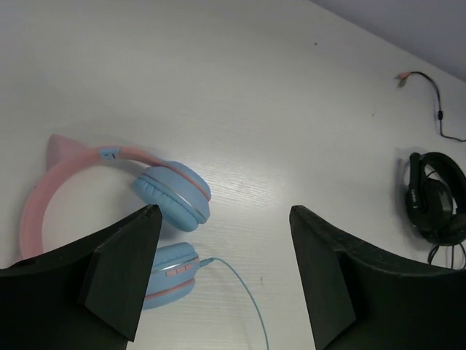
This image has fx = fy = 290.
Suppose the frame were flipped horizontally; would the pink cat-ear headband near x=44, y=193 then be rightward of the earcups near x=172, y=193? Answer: yes
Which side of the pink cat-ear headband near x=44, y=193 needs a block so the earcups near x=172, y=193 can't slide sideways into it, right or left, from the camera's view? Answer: right
